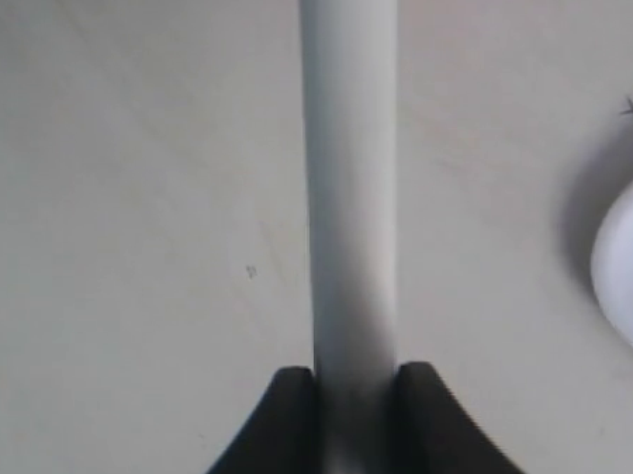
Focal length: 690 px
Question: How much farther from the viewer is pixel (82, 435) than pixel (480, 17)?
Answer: 40 mm

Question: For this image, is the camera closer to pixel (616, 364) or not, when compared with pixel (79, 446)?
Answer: yes

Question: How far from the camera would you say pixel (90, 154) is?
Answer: 252 mm

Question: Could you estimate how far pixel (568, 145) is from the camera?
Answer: 224 mm

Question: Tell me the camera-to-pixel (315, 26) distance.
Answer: 93 mm

